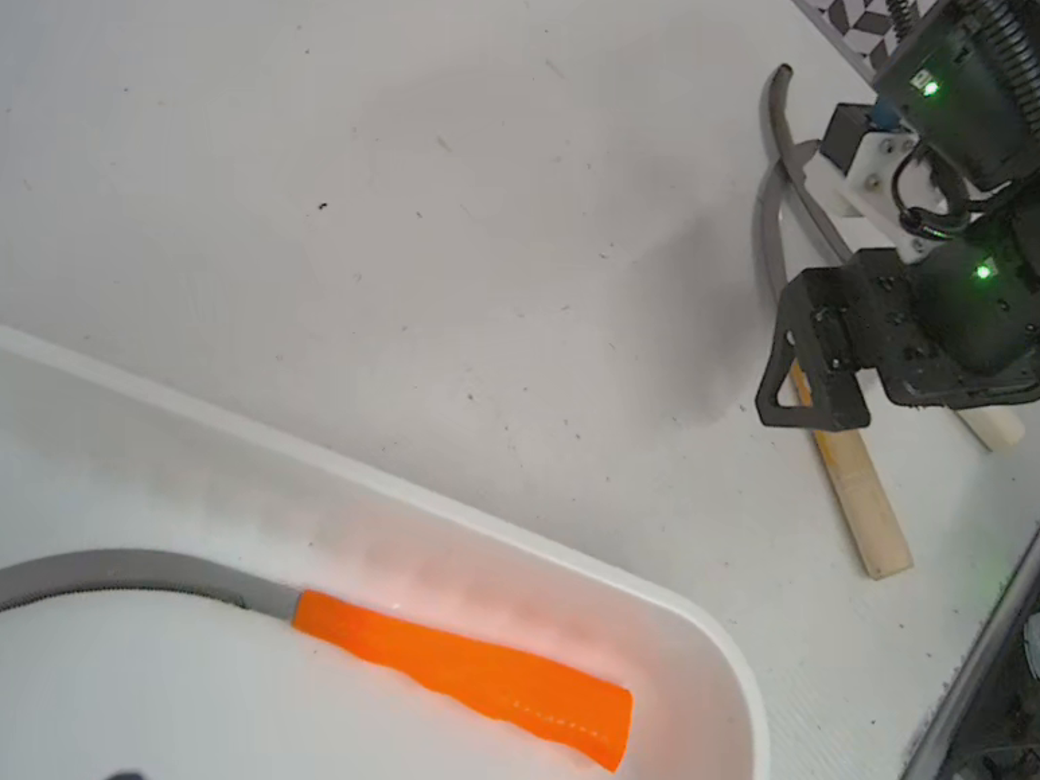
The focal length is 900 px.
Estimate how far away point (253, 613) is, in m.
0.356
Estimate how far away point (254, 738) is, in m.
0.338
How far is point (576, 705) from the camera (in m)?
0.378
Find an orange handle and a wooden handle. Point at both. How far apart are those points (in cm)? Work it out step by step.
Orange handle: pixel (518, 687), depth: about 37.5 cm
Wooden handle: pixel (841, 470), depth: about 48.5 cm
Gap in the image plane: about 17.9 cm
Depth gap = 48.5 - 37.5 = 11.0 cm
Total distance = sqrt(gap in the image plane^2 + depth gap^2) = sqrt(17.9^2 + 11.0^2) = 21.0 cm
